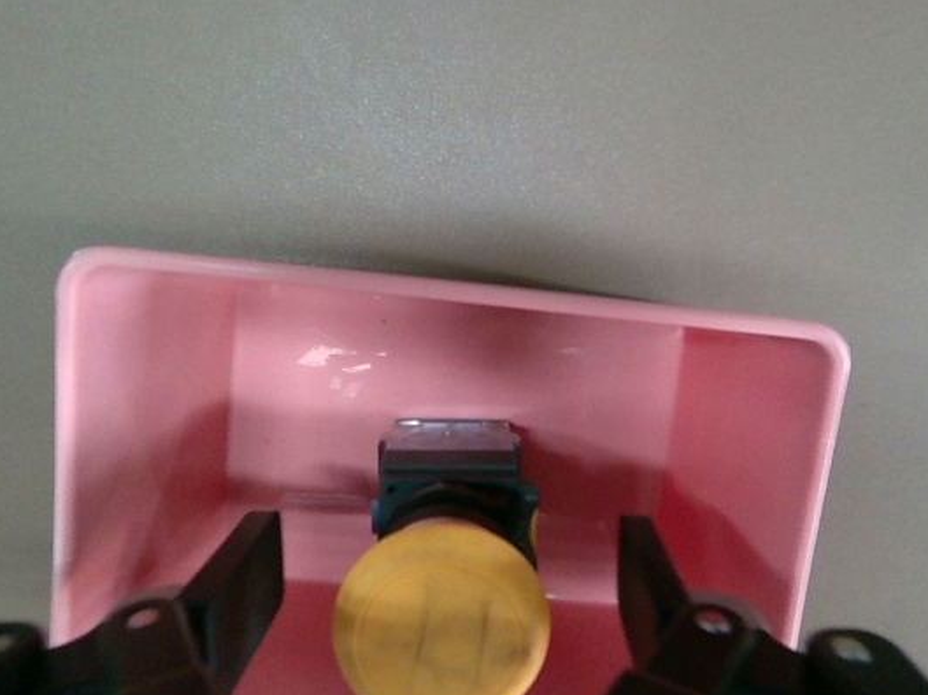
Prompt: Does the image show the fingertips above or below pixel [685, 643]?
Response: The fingertips appear above pixel [685, 643] in the image.

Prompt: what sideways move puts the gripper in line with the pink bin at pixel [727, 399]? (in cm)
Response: Just about 6.8 cm to the right.

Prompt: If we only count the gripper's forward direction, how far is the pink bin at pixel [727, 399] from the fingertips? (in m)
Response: It's 0.010 m.

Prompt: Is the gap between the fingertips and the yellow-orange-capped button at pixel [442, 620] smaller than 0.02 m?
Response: No

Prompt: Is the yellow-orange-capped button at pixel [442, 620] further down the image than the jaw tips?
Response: Yes.

